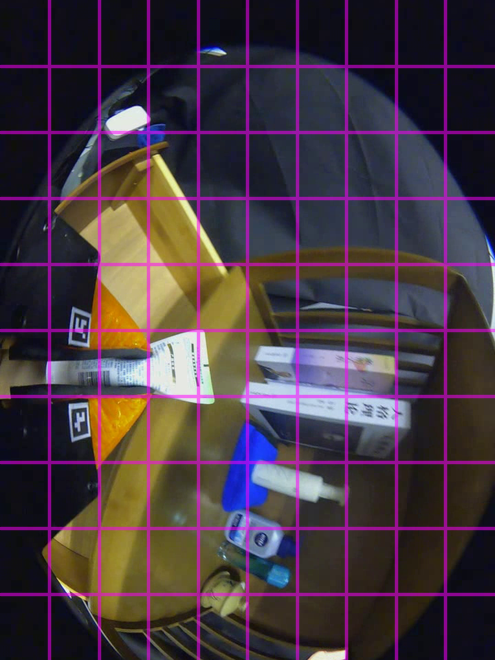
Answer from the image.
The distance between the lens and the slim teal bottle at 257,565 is 19.2 cm.
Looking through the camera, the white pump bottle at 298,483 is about 27.2 cm away.
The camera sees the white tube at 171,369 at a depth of 14.3 cm.
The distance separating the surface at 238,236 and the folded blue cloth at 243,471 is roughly 79.3 cm.
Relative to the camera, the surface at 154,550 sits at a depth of 13.1 cm.
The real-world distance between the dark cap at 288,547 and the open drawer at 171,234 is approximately 47.8 cm.
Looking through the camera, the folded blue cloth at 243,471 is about 27.1 cm away.
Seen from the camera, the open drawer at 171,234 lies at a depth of 27.3 cm.
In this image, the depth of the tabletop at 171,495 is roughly 17.5 cm.
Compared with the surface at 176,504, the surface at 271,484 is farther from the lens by 11.0 cm.
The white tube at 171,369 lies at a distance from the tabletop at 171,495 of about 15.0 cm.
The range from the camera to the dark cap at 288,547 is 19.9 cm.
